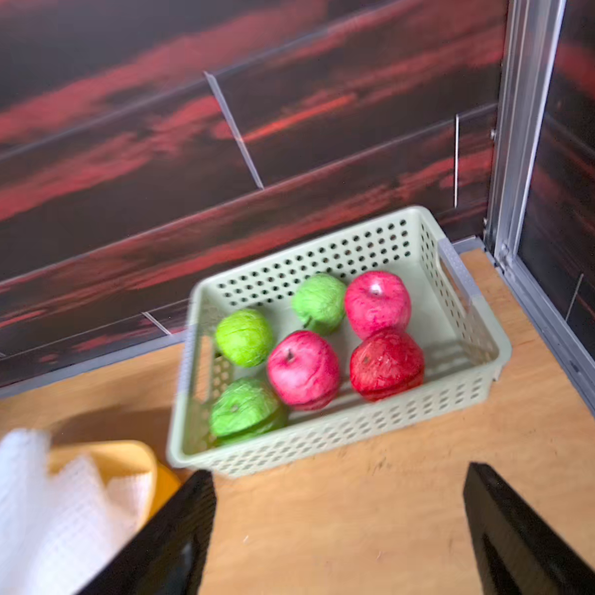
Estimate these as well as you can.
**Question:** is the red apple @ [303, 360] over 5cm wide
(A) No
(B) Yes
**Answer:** B

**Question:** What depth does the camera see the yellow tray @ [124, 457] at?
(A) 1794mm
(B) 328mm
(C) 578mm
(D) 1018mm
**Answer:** B

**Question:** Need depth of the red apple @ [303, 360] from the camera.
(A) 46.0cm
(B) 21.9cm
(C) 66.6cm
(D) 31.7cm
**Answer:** D

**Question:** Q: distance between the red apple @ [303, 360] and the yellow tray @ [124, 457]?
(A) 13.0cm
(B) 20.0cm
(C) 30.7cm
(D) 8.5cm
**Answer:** B

